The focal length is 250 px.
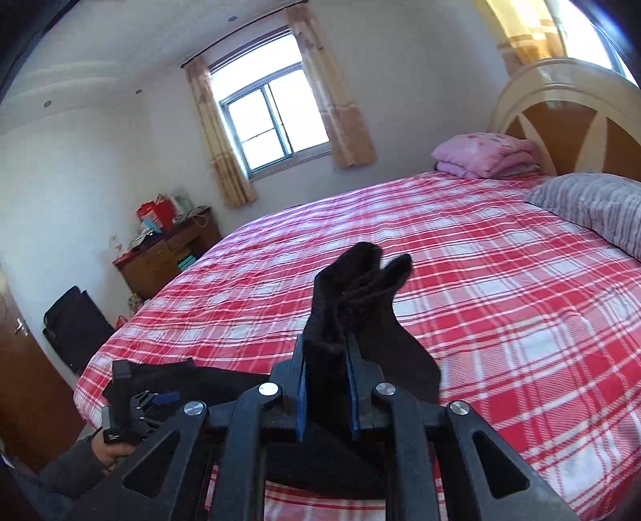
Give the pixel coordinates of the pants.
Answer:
[353, 296]

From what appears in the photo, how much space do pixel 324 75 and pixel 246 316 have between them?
2217mm

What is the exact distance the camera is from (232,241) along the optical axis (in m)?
1.344

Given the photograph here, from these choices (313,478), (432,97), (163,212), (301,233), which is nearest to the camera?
(313,478)

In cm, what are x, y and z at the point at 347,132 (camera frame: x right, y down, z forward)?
(21.9, -128.2, 192.4)

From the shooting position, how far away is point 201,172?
247.1 cm

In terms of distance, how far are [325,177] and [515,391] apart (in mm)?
2392

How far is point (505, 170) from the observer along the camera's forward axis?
2.616 ft

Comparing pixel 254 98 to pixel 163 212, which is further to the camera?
pixel 163 212

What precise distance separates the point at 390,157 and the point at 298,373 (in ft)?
7.748

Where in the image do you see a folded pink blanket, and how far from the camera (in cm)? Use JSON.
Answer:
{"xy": [485, 154], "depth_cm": 82.4}

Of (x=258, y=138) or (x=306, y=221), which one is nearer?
(x=306, y=221)

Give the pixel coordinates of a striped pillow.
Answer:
[592, 209]

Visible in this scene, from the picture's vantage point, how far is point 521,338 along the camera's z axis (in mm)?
215

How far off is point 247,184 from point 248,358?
237.1 cm

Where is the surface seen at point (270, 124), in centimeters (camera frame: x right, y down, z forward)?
(-55.0, -158.8, 219.3)

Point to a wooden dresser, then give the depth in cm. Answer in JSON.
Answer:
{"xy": [168, 256], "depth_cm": 198.4}

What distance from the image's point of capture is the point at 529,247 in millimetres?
387

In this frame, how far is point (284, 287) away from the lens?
607mm

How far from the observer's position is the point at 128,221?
2.030 m

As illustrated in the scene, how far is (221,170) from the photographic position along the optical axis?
2311 millimetres

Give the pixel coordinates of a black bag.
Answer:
(76, 325)
